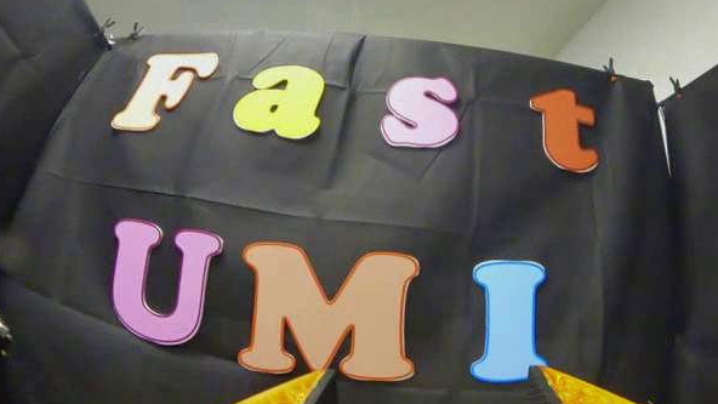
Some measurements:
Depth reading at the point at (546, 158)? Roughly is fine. Somewhere near 884 millimeters.
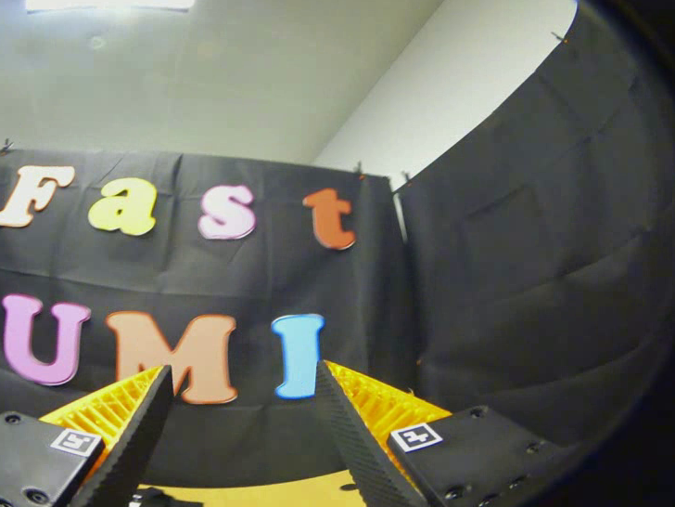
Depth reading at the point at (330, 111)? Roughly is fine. Somewhere near 2271 millimeters.
